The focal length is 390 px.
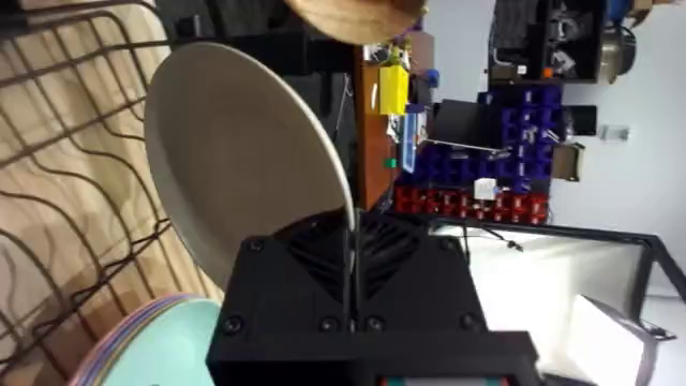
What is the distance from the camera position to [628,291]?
224.3 cm

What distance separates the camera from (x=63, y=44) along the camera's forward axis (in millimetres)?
272

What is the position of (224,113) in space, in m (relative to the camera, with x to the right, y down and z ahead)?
(-0.067, -0.041, 0.215)

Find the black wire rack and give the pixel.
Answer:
(64, 161)

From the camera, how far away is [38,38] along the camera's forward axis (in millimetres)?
258

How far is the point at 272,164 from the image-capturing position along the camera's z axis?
216mm

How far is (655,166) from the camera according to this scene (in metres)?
3.493

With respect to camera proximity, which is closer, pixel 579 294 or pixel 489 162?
pixel 579 294

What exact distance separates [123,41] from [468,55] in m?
3.550

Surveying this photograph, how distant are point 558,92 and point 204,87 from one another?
13.193ft

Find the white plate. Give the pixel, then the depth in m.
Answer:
[237,161], 0.225 m

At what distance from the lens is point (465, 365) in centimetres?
10.1

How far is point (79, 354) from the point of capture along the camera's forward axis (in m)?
0.293

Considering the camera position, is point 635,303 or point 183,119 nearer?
point 183,119

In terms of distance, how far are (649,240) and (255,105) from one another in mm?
2647

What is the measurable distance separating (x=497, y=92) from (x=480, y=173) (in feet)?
2.852

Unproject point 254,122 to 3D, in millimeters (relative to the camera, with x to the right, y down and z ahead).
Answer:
(-50, -35, 210)

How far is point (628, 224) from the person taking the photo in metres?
3.737

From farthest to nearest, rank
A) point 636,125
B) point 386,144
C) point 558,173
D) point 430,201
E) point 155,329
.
point 430,201 → point 558,173 → point 636,125 → point 386,144 → point 155,329
